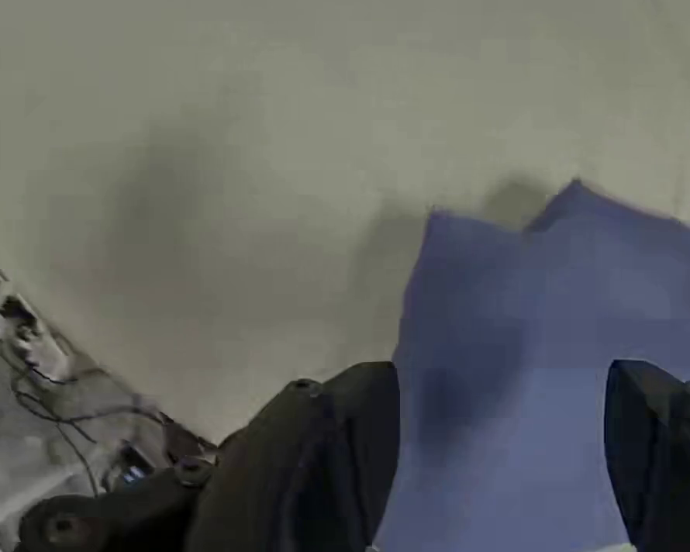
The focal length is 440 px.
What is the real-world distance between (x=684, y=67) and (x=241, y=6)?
10.89 inches

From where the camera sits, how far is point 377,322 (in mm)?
218

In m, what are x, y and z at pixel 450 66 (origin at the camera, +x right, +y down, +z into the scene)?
(0.051, -0.109, 0.207)

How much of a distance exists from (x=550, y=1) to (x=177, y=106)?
22.1 centimetres

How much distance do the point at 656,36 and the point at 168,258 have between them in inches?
12.38

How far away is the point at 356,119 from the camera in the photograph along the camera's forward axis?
0.214 m

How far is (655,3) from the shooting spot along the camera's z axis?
0.193m

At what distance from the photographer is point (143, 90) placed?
0.221 meters

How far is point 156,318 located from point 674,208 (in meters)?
0.290

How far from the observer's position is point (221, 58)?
21.8 cm

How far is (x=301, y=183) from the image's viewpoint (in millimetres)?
218

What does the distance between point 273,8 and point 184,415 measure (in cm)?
21.9

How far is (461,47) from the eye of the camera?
0.206 m

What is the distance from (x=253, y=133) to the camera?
8.61 inches

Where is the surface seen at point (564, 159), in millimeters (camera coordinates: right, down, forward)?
(113, -60, 204)

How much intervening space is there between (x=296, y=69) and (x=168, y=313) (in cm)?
14.1

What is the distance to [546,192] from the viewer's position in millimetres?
206

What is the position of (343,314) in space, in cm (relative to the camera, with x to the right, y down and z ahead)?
(-0.1, 1.9, 21.9)
